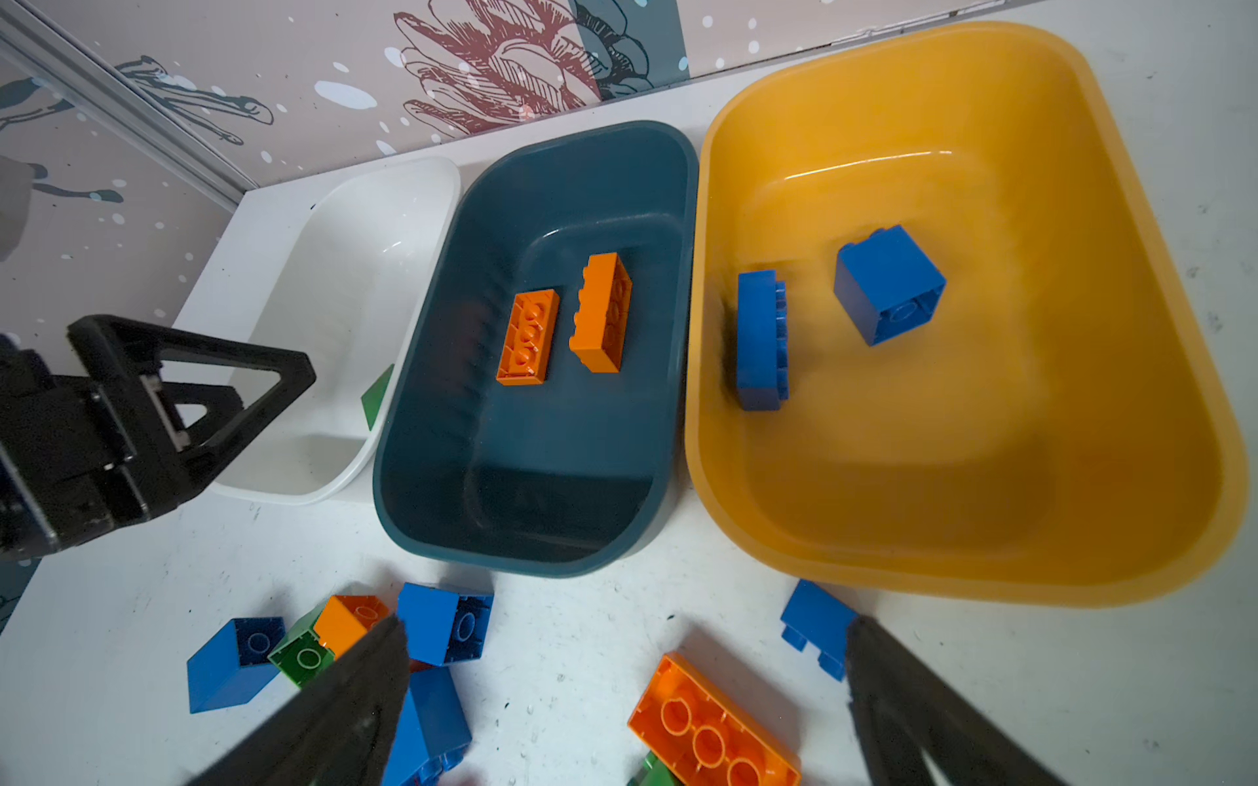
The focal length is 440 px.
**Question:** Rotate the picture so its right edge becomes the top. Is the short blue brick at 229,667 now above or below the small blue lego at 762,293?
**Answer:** below

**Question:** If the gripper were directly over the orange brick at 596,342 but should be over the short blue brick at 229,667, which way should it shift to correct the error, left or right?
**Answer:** left

